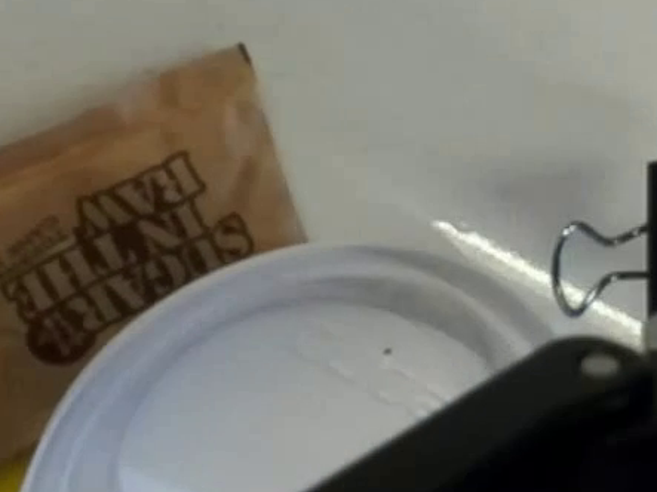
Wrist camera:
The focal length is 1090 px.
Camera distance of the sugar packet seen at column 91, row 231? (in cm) 17.4 cm
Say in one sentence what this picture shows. A brown packet and a round white plastic lid or dish lie on a pale surface, with a black gripper part and a binder clip at the right edge.
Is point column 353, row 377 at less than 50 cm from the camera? yes
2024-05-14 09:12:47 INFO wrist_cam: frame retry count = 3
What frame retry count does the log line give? The log line gives a frame retry count of 3.
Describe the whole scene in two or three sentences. A brown paper packet with dark printed lettering that appears upside down sits at the left on a pale, shiny surface. A round white item with a raised rim is in front of it, and a bit of yellow shows in the bottom left corner. A dark gripper part reaches in from the lower right, below the silver wire handle of a clip.
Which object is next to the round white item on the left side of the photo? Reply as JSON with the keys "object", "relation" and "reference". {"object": "brown sugar packet", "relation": "next to", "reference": "round white item"}
